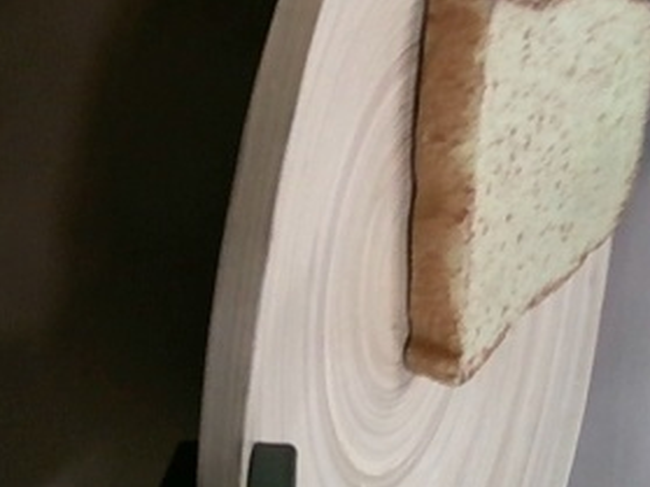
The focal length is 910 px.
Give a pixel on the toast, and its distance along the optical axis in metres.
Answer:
(525, 157), 0.260 metres

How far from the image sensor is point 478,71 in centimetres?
22.4

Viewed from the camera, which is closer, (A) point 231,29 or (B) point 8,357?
(B) point 8,357

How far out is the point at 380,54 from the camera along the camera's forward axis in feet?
0.689

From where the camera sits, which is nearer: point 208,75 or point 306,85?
point 306,85

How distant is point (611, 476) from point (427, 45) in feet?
1.687

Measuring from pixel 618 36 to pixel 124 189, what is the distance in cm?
18.4

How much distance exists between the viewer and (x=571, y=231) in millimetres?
315

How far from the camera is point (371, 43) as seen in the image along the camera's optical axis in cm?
20.4

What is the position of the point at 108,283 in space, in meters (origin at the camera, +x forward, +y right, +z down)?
(0.189, -0.045, 0.008)

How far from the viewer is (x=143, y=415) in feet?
0.673

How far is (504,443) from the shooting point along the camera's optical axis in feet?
1.090

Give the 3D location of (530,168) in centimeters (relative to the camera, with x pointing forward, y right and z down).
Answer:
(26.6, 6.0, -2.2)

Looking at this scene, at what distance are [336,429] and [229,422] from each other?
0.314 feet

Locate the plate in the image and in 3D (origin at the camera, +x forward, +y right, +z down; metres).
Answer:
(327, 322), at (0.212, 0.000, 0.018)

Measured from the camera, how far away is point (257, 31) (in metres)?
0.217

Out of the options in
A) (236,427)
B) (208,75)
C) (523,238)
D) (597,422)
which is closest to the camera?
(236,427)

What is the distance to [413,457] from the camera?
273 mm

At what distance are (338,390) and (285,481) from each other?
0.077m
